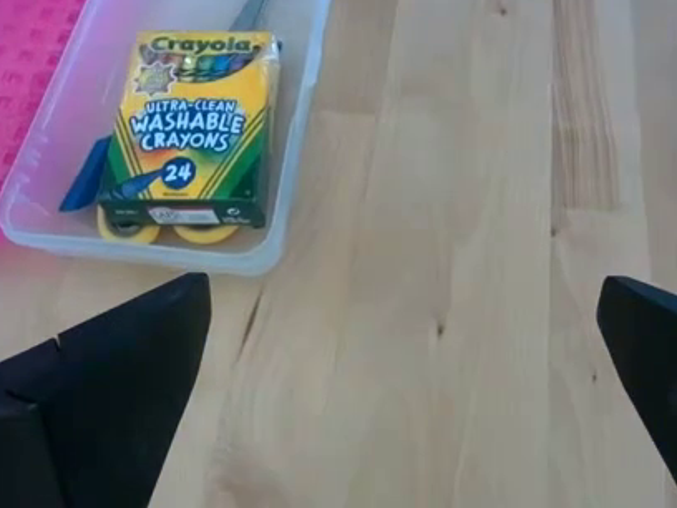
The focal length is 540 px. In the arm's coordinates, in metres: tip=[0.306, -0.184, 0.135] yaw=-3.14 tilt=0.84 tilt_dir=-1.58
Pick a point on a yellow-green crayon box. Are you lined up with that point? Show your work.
Yellow-green crayon box: pixel (191, 128)
Going straight down, the gripper lands at: (374, 413)
Error right in the image ~ -0.085 m
Error up in the image ~ 0.119 m
Image right, in the arm's axes = (cos(yaw), sin(yaw)) = (cos(-3.14), sin(-3.14)) = (-1.000, -0.002)
Image up, in the arm's axes = (-sin(yaw), cos(yaw)) = (0.002, -1.000)
Move = error right * image right + error up * image up = -0.085 * (-1.000, -0.002) + 0.119 * (0.002, -1.000) = (0.085, -0.119) m
Goal = tip + move = (0.306, -0.184) + (0.085, -0.119) = (0.391, -0.303) m
Distance to move = sqrt(0.085**2 + (-0.119)**2) = 0.146 m
Lined up (within 0.02 m)? 0.146 >= 0.02, so no
